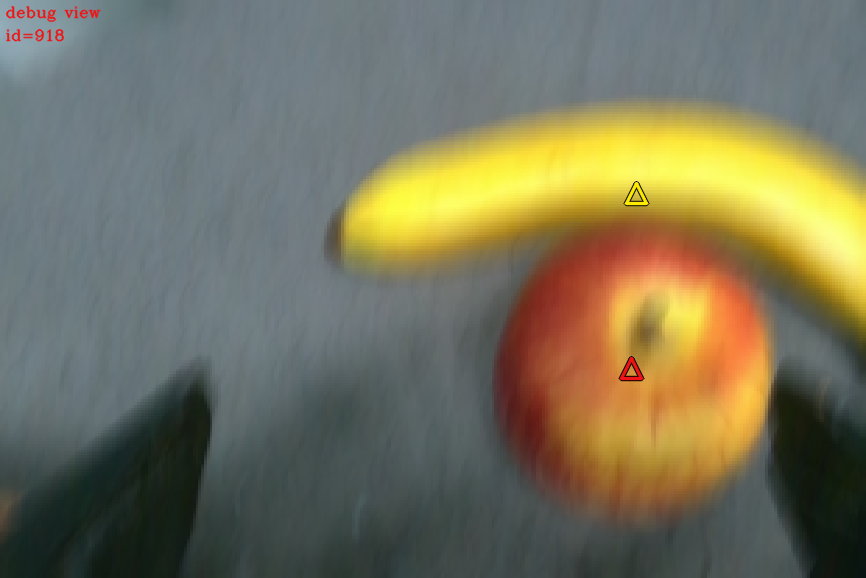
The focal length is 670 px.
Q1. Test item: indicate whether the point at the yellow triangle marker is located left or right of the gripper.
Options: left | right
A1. right

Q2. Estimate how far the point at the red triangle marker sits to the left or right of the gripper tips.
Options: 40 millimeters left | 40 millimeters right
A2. 40 millimeters right

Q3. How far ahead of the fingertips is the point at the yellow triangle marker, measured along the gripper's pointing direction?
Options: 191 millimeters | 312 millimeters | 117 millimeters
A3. 117 millimeters

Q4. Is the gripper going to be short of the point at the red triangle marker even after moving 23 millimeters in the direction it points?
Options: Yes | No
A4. Yes

